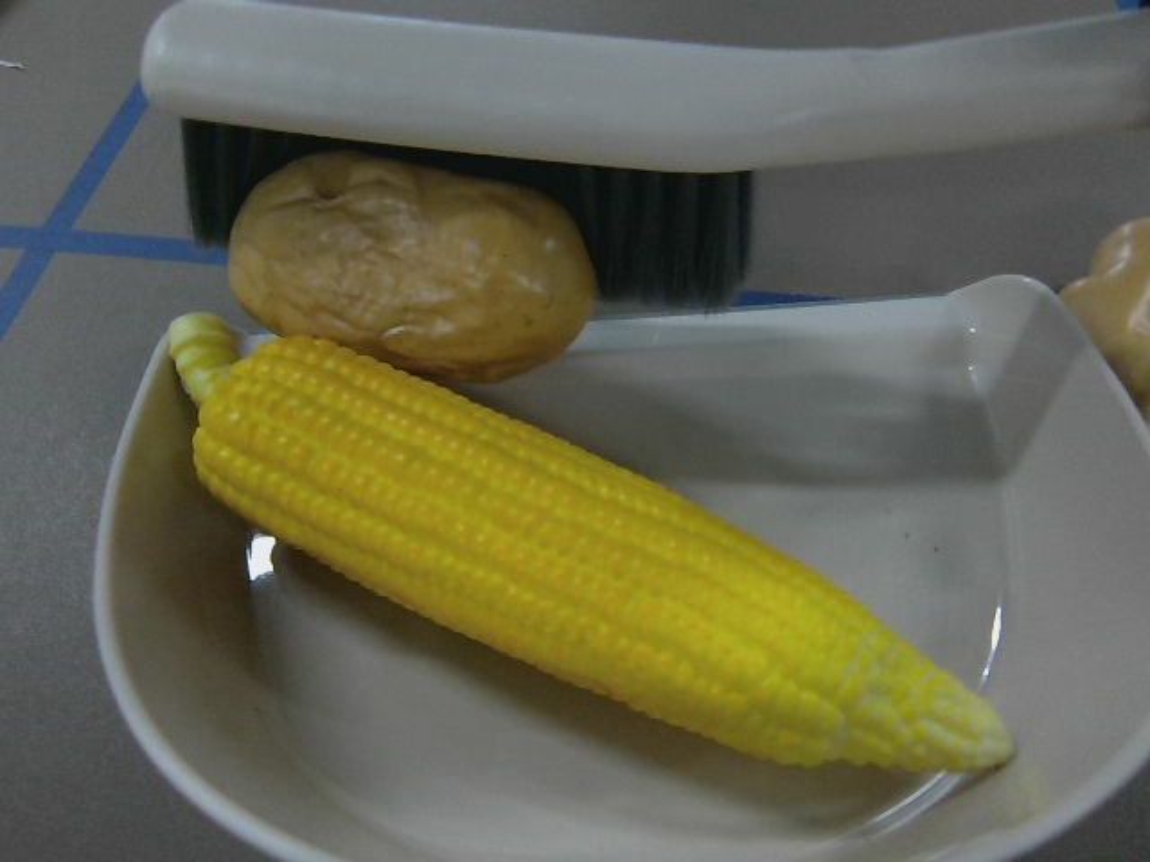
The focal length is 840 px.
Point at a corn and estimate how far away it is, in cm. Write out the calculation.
Position in the image: (525, 543)
Edge pixels: (202, 396), (1004, 759)
Size in pixels = √((1004 − 202)² + (759 − 396)²) = 880 px
Actual size ≈ 18.6 cm
Distance from the camera = focal length × actual size ÷ size in pixels = 840 × 18.6 ÷ 880 = 17.8 cm
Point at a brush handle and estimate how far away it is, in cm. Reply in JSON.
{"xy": [437, 85], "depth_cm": 15.7}
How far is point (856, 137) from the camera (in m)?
0.16
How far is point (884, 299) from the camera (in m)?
0.26
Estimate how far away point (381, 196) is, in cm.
18.7
